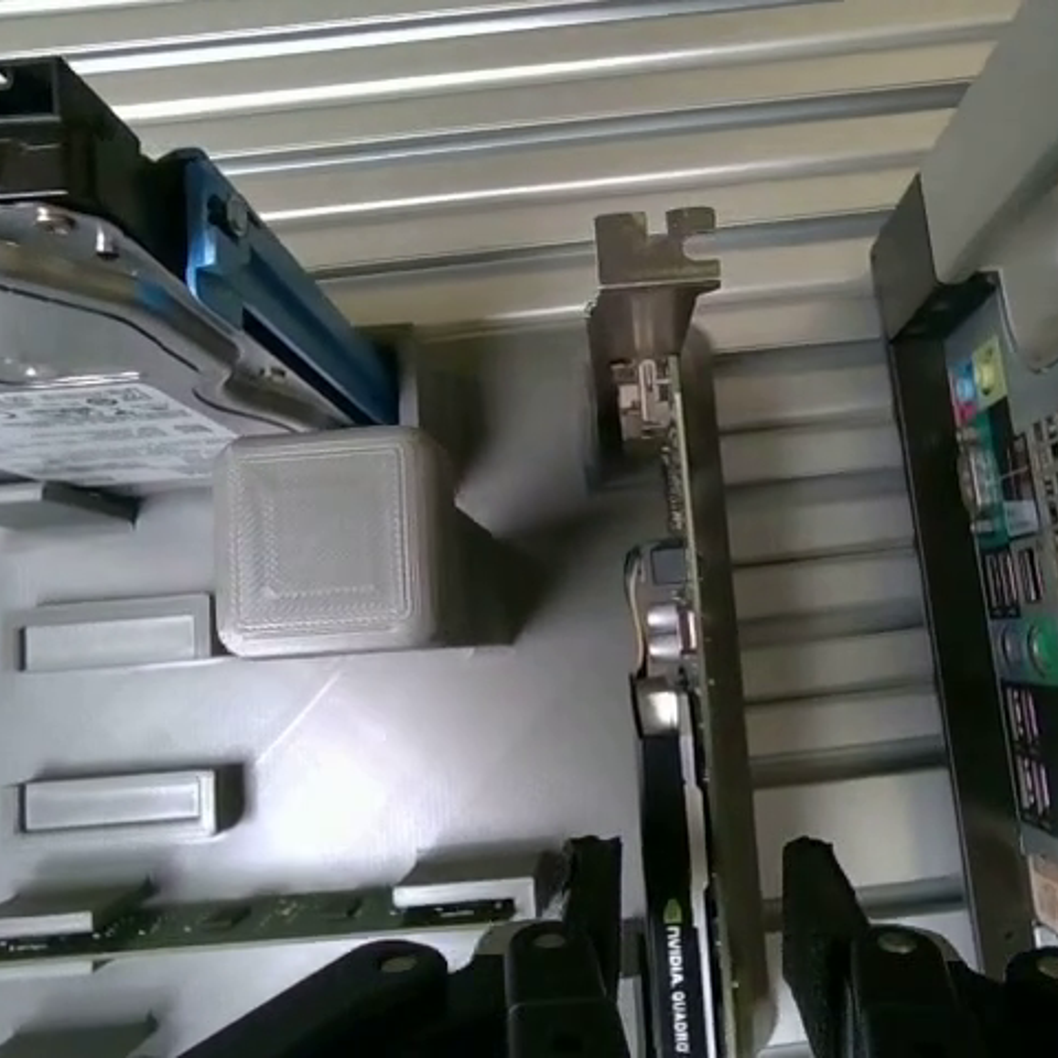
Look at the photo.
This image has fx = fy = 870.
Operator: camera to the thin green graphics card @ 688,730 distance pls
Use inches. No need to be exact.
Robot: About 7in from the camera.
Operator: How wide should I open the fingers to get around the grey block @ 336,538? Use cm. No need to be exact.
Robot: Maybe 3cm.
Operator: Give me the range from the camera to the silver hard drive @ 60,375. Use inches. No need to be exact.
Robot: Somewhere near 6in.
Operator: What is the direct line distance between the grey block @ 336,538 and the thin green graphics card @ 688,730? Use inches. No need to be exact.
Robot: I get 3in.
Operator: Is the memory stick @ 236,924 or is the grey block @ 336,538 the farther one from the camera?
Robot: The memory stick is farther.
